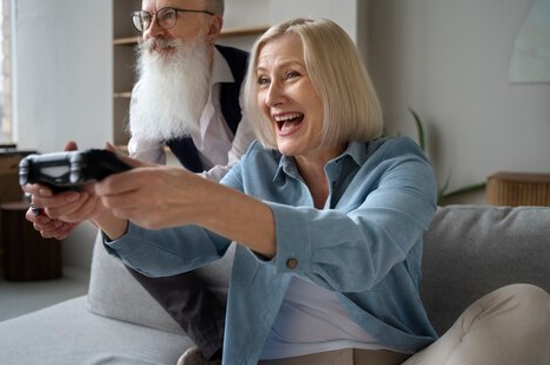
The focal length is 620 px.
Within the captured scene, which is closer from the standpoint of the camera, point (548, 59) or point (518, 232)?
point (518, 232)

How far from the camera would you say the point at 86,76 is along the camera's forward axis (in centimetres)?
464

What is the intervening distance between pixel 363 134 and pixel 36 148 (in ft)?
13.6

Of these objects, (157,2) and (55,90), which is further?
(55,90)

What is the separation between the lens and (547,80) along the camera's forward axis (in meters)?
3.49

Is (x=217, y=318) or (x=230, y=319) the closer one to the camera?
(x=230, y=319)

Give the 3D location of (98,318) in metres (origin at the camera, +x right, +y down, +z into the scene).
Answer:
(-0.55, 0.42, 1.92)

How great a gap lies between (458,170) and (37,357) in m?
2.82

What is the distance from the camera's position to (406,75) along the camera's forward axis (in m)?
3.86

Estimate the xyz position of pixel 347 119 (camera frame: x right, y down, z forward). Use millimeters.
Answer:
(145, -126, 1250)

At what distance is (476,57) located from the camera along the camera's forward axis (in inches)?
145

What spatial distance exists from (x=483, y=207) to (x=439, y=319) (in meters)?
0.32

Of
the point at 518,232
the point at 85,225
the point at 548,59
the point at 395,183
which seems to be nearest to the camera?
the point at 395,183

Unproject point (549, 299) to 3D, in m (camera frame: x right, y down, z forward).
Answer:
(0.44, 0.19, 1.01)

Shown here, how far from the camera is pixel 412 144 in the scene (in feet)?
4.08

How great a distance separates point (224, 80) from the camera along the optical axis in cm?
215

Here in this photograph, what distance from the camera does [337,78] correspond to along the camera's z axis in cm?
123

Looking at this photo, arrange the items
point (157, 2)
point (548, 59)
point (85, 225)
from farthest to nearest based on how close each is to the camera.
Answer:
1. point (85, 225)
2. point (548, 59)
3. point (157, 2)

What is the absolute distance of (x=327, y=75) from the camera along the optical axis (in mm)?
1224

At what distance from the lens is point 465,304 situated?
1479 mm

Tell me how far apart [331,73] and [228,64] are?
102 cm

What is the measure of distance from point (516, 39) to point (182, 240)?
300 centimetres

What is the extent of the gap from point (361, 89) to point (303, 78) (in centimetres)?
12
